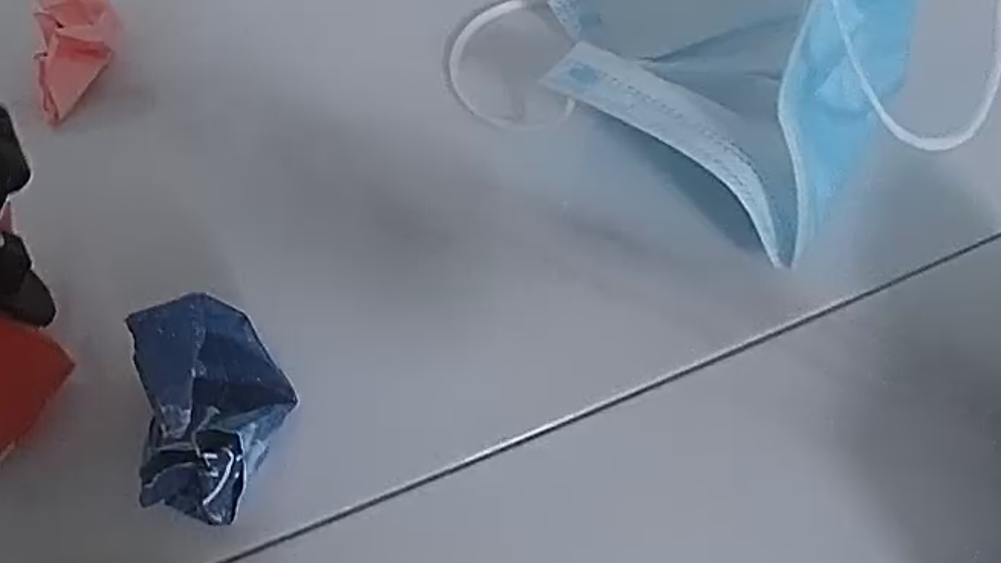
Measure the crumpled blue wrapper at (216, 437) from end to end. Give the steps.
Real span ≈ 5.3 cm
Edges: (207, 295), (223, 527)
Apparent span = √((223 - 207)² + (527 - 295)²) = 233 px
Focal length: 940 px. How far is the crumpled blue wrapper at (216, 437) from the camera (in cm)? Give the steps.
Depth = focal length × real span / apparent span = 940 × 5.3 / 233 = 21.4 cm
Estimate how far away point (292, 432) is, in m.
0.228
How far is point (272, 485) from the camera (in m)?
0.222
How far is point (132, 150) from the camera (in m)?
0.283
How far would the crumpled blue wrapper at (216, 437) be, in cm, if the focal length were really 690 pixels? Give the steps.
Depth = focal length × real span / apparent span = 690 × 5.3 / 233 = 15.7 cm
